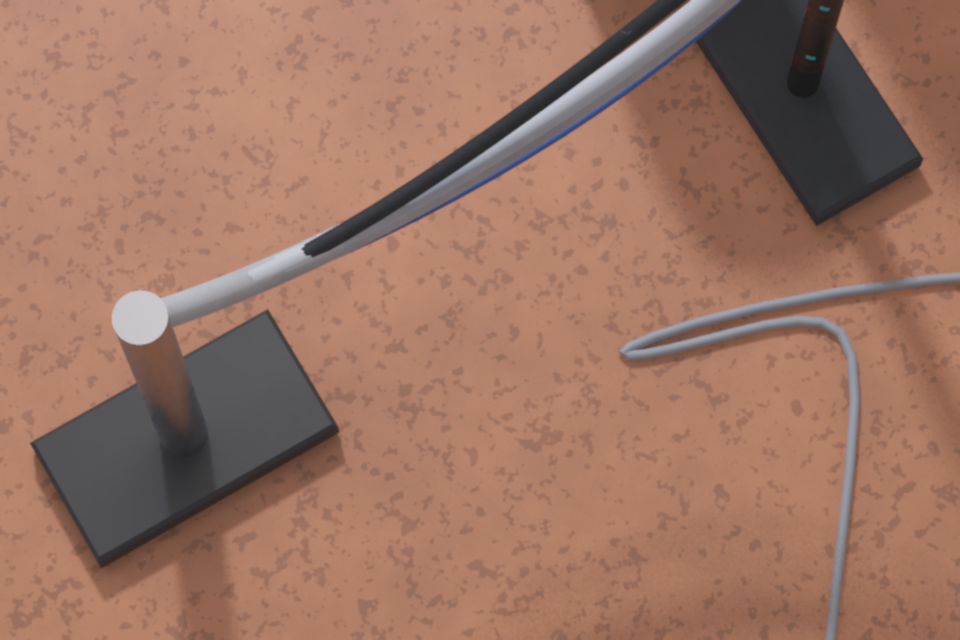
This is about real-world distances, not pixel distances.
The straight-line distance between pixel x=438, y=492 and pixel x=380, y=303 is 0.09 metres.
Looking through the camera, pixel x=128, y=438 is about 1.35 metres away.
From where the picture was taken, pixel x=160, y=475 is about 1.35 metres away.
